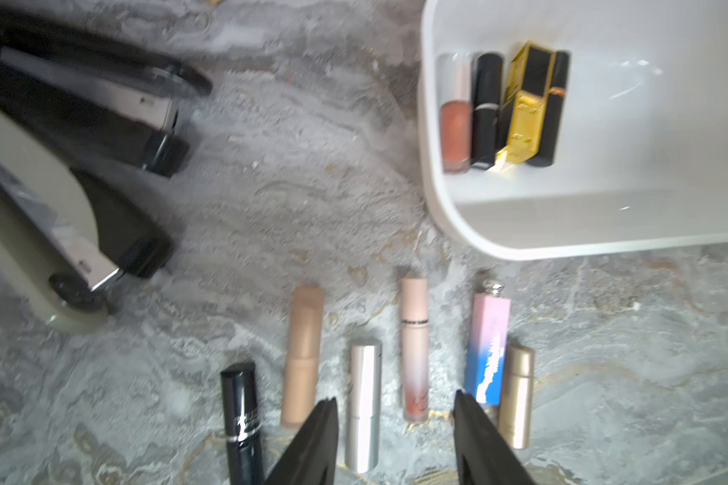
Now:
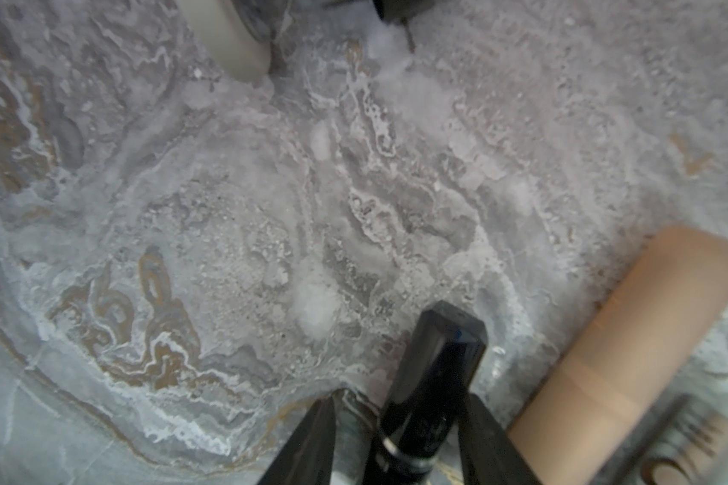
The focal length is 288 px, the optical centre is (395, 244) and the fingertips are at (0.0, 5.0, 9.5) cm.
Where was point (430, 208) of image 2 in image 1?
[210, 328]
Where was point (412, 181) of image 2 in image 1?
[197, 322]
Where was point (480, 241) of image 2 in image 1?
[238, 329]
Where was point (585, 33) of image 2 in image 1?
[237, 235]
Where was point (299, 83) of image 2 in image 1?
[126, 311]
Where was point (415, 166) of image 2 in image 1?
[195, 315]
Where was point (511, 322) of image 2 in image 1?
[270, 354]
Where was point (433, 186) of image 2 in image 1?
[207, 319]
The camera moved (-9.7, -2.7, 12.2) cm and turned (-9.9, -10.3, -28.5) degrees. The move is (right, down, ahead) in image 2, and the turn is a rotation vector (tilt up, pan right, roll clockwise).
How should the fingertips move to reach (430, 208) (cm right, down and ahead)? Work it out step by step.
In image 1: (210, 328)
Lens distortion: small
With the camera's turn undone = (210, 328) rotated by (9.9, 10.3, 28.5) degrees = (272, 197)
Parallax in x = 272 - 430 = -158 px
Pixels from centre = 272 - 395 = -123 px
Depth = (focal length * move right - pixels from centre * move ahead) / parallax = (288 * (-9.7) - (-123) * 12.2) / (-158) = (-2793.6 - (-1500.6)) / (-158) = -1293 / (-158) = 8.2 cm
Right of the camera = (x - centre x) * depth / focal length = (430 - 395) * 8.2 / 288 = 1.0 cm
Down from the camera = (y - centre y) * depth / focal length = (208 - 244) * 8.2 / 288 = -1.0 cm
From the fingertips = (right, down, depth) - fingertips = (1.0, -1.0, 8.2) - (0.0, 5.0, 9.5) = (1.0, -6.0, -1.3) cm
Between the fingers? no
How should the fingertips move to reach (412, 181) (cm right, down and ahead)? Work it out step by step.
In image 1: (197, 322)
Lens distortion: small
With the camera's turn undone = (197, 322) rotated by (9.9, 10.3, 28.5) degrees = (264, 187)
Parallax in x = 264 - 412 = -148 px
Pixels from centre = 264 - 395 = -131 px
Depth = (focal length * move right - pixels from centre * move ahead) / parallax = (288 * (-9.7) - (-131) * 12.2) / (-148) = (-2793.6 - (-1598.2)) / (-148) = -1195.4 / (-148) = 8.1 cm
Right of the camera = (x - centre x) * depth / focal length = (412 - 395) * 8.1 / 288 = 0.5 cm
Down from the camera = (y - centre y) * depth / focal length = (181 - 244) * 8.1 / 288 = -1.8 cm
From the fingertips = (right, down, depth) - fingertips = (0.5, -1.8, 8.1) - (0.0, 5.0, 9.5) = (0.5, -6.8, -1.4) cm
Between the fingers? no
